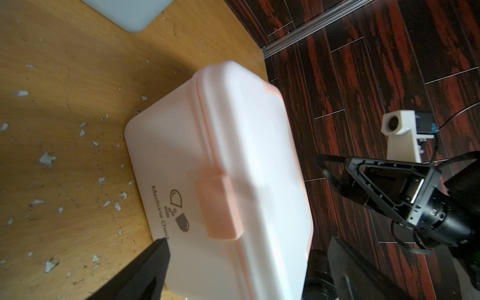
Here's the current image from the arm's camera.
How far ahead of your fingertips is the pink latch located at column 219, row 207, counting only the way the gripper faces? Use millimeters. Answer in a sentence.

Counting only the direction the gripper points, the pink latch located at column 219, row 207 is ahead of the jaw tips by 36 millimeters.

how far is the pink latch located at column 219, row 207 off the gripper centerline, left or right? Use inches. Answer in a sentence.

Seen from the wrist camera, the pink latch located at column 219, row 207 is offset from the fingertips by 0.8 inches left.

